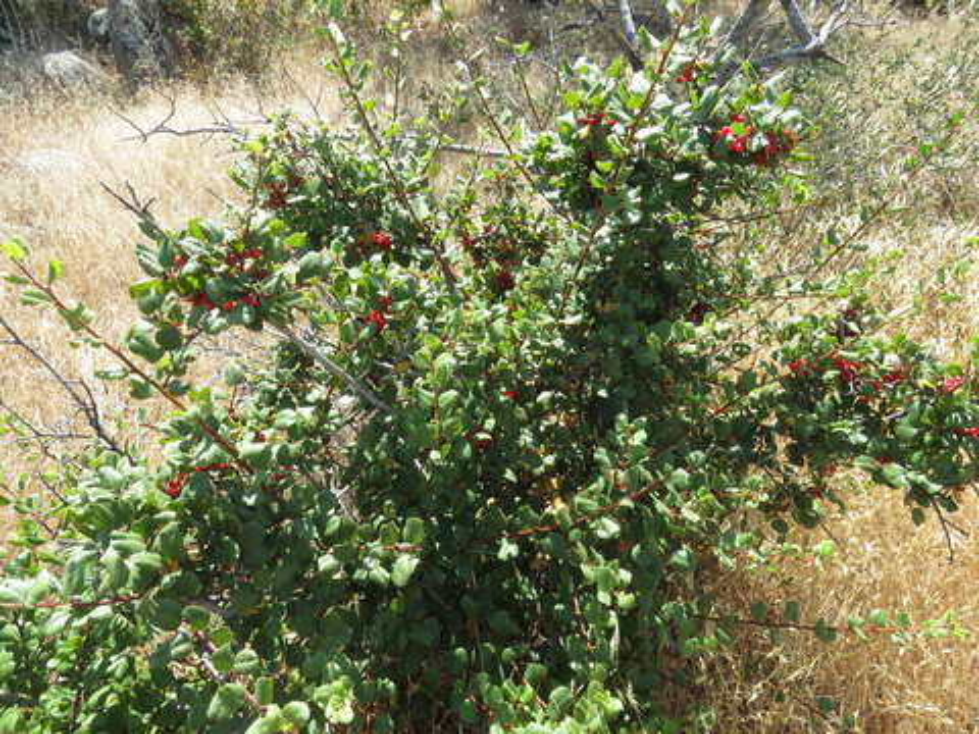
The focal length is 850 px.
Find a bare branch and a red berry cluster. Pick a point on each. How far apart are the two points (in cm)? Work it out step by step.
Bare branch: at (333, 368), depth ≈ 75.5 cm
Red berry cluster: at (753, 141), depth ≈ 84.5 cm
Gap in the image plane ≈ 46.0 cm
Depth gap = 84.5 − 75.5 = 9.0 cm
Straight-line distance = √(gap in the image plane² + depth gap²) = √(46.0² + 9.0²) = 46.9 cm
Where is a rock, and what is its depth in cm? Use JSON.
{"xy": [49, 162], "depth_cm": 310.0}
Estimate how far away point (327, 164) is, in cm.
112.0
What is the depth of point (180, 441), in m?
0.76
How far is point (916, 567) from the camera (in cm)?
121.5
